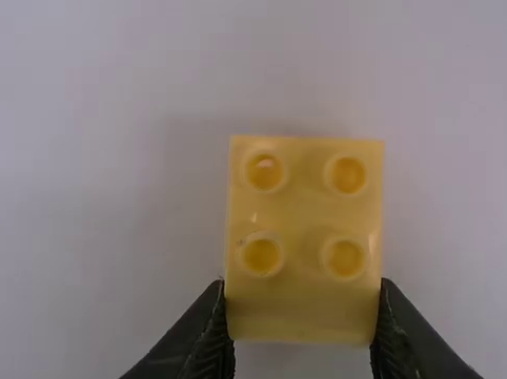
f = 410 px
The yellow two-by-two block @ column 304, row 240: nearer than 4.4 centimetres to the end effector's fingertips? yes
